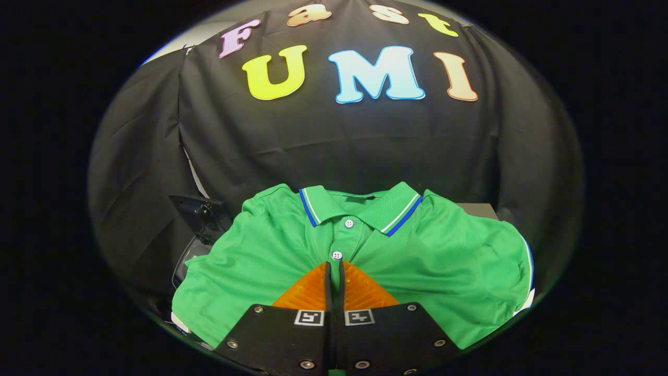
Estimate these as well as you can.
For the log: distance between the green polo shirt seen at (418, 250) and the black wall seen at (338, 146) in metres?
=> They're about 0.634 m apart.
How far is the green polo shirt seen at (418, 250) from where the picture was taken in metres?
=> About 0.148 m from the camera.
checking depth order, the dark glossy lid-like panel seen at (201, 214) or pixel (276, 129) nearer the camera?
=> The dark glossy lid-like panel seen at (201, 214) is nearer.
please estimate depth for the black wall seen at (338, 146)
I need it in metres.
=> Depth: 0.701 m.
between pixel (269, 293) and pixel (320, 228) which is further from camera
=> Pixel (320, 228), by depth.
Measure the dark glossy lid-like panel seen at (201, 214) to pixel (320, 228), straight line. I need it in metres.
=> 0.351 m
